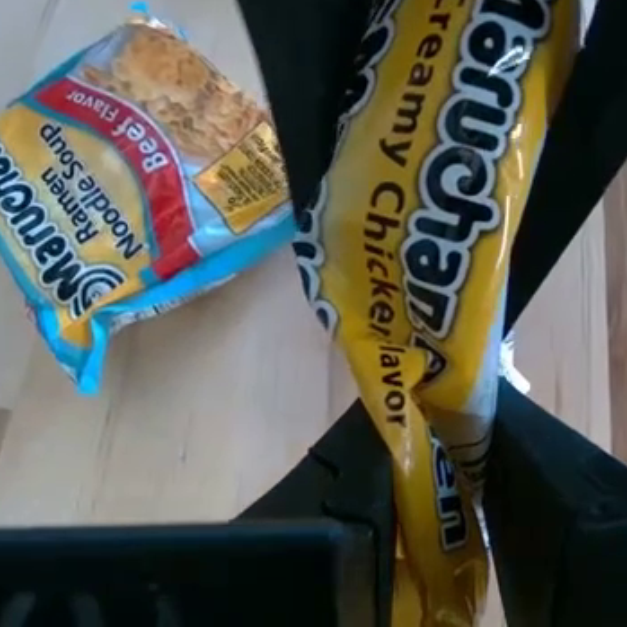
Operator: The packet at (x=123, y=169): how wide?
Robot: About 10.8 cm across.
